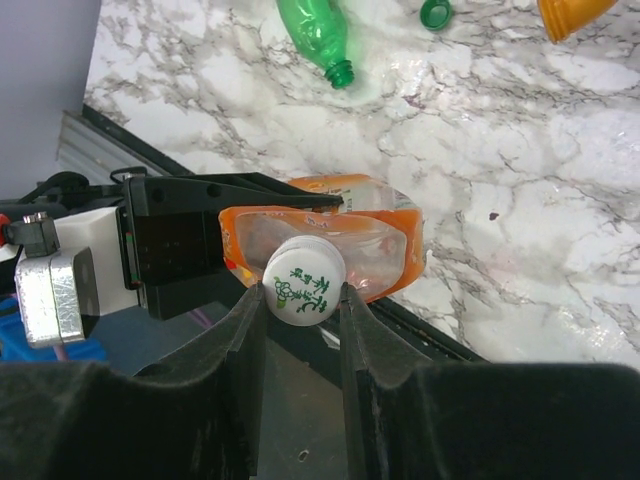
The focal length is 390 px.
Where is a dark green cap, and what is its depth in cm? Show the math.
Position in the image: (438, 19)
Edges: (420, 15), (452, 15)
Span in the image = 452 − 420 = 32 px
True span ≈ 3.1 cm
Depth = focal length × true span ÷ span in the image = 390 × 3.1 ÷ 32 = 37.8 cm
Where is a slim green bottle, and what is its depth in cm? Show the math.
Position in the image: (314, 22)
Edges: (298, 50), (346, 26)
Span in the image = √((346 − 298)² + (50 − 26)²) = 54 px
True span ≈ 5.7 cm
Depth = focal length × true span ÷ span in the image = 390 × 5.7 ÷ 54 = 41.2 cm
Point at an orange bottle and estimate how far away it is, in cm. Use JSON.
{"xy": [565, 17], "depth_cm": 11.4}
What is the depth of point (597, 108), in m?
0.349
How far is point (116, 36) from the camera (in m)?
0.598
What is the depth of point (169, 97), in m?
0.571
